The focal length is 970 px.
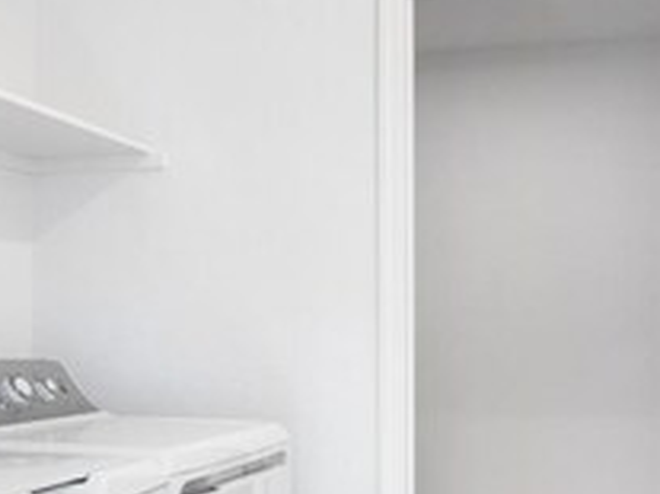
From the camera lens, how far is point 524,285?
4.22 metres

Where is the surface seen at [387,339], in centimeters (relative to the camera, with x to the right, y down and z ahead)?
(14, 24, 240)

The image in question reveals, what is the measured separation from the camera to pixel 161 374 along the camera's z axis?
2558mm

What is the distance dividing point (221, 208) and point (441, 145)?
6.52 feet

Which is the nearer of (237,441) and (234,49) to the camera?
(237,441)

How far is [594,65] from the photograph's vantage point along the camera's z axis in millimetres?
4209

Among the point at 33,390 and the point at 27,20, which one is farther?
the point at 27,20

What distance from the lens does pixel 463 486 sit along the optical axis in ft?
13.7

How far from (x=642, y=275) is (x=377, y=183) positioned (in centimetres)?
207

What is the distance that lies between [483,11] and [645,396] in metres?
1.71

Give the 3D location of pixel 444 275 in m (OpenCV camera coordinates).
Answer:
(0.50, 0.14, 4.31)

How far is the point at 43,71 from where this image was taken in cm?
273

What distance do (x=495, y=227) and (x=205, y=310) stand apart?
2.04 meters

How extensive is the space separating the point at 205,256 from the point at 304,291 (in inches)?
11.4

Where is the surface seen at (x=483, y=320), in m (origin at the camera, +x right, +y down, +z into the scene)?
(0.67, 0.33, 4.24)

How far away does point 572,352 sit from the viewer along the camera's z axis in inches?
163

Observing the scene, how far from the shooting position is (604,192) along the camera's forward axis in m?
4.16

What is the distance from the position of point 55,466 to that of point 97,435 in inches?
18.4

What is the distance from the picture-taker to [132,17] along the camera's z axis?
2675 mm

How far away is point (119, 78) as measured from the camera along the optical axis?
2.67 metres
